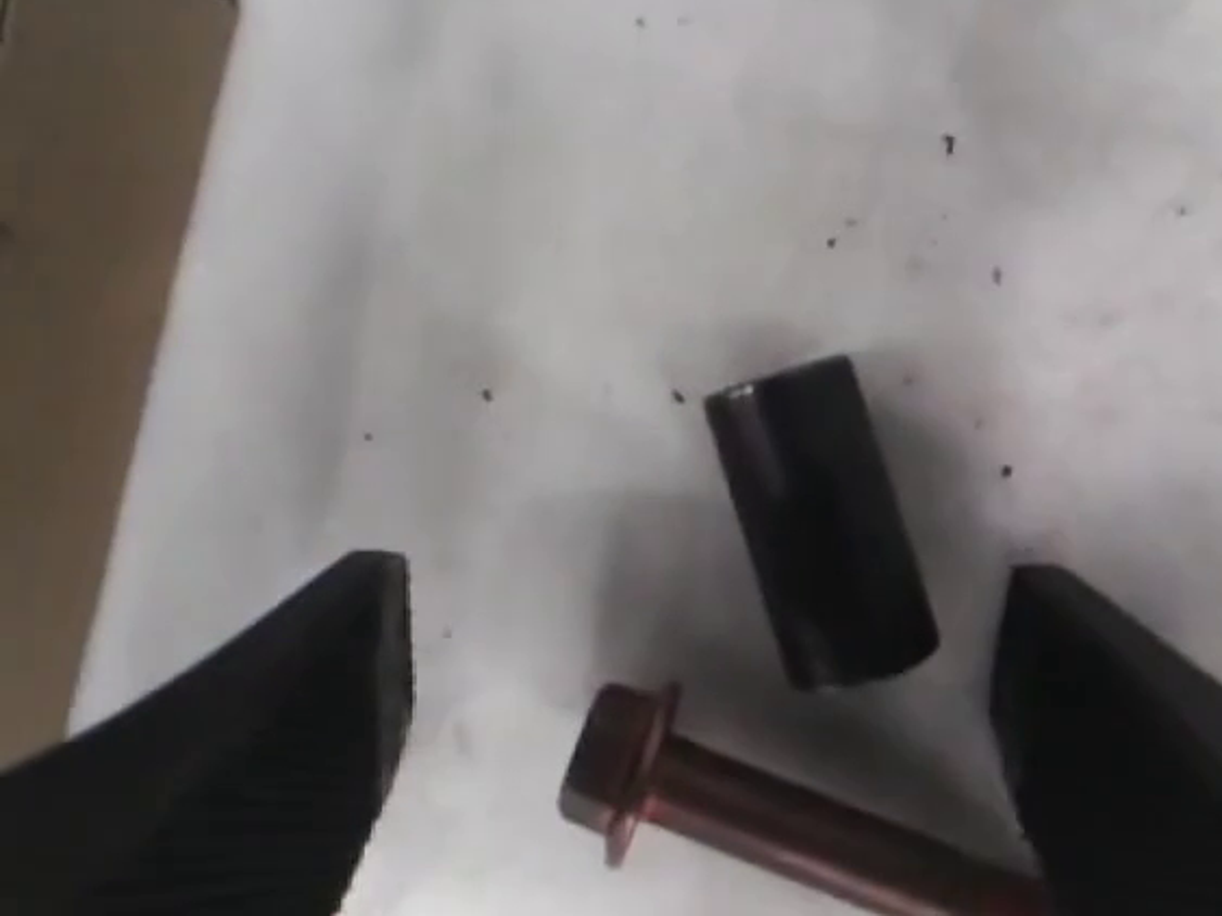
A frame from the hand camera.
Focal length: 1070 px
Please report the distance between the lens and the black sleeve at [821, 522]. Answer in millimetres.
about 118 mm
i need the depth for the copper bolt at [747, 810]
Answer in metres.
about 0.122 m
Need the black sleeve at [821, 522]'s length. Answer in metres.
about 0.035 m
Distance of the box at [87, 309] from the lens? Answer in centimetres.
about 13.1 cm
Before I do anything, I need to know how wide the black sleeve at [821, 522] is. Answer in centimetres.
about 1.8 cm
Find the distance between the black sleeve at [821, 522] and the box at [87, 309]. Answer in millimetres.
about 92 mm
